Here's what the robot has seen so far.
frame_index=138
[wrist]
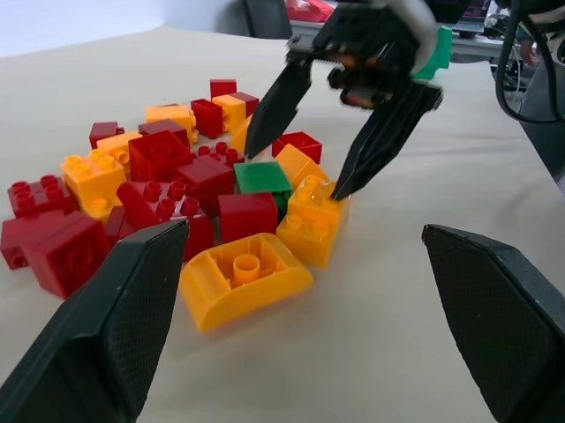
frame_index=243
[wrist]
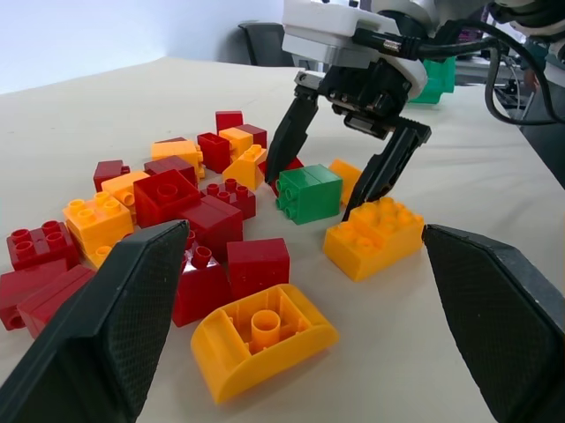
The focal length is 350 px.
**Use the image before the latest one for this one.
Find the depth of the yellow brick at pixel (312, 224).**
192 millimetres.

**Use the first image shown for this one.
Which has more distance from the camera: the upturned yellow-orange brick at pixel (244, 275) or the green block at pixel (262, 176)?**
The green block.

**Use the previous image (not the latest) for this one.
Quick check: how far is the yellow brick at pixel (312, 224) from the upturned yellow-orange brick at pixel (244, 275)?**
53 millimetres.

